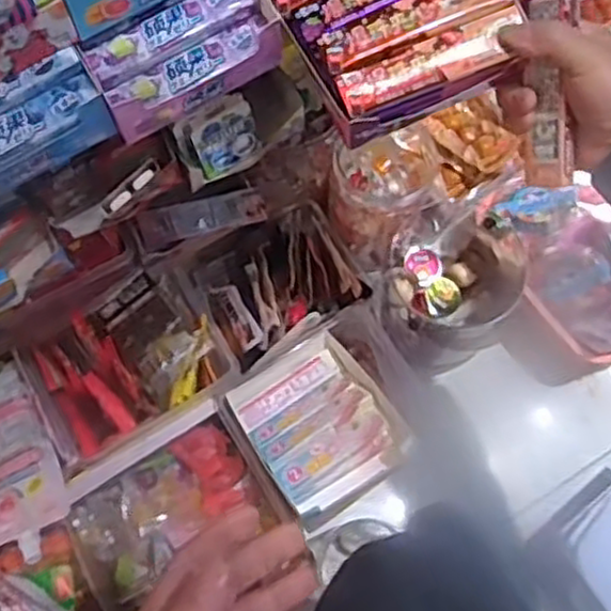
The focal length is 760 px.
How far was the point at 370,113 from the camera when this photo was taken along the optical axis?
472 millimetres

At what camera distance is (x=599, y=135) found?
0.484m

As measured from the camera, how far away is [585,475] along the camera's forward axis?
36.69 inches

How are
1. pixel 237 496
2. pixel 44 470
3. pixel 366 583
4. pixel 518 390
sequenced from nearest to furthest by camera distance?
pixel 366 583 → pixel 44 470 → pixel 237 496 → pixel 518 390

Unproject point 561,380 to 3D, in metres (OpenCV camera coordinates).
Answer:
(0.309, 0.088, 0.968)

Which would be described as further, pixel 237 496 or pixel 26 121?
pixel 237 496

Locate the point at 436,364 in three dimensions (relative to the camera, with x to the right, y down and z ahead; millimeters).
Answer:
(152, 67, 923)

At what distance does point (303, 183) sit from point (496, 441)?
0.376 m

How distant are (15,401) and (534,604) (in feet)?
1.968

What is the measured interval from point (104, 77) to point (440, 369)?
1.858 ft

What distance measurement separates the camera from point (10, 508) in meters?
0.755

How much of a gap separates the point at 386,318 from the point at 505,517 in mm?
253

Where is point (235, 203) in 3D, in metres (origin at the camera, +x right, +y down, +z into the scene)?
(-0.082, -0.119, 0.876)

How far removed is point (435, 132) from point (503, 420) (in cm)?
35.5

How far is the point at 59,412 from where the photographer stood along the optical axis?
0.818m

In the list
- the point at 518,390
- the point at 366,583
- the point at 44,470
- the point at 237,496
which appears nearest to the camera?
the point at 366,583

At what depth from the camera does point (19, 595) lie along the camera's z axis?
0.785m

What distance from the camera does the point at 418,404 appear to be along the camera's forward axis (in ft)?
3.011

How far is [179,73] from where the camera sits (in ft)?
1.717

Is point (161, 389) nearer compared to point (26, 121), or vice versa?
point (26, 121)

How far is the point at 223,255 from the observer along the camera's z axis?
871 mm

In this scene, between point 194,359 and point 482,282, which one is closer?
point 194,359

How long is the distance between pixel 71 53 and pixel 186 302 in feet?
1.320
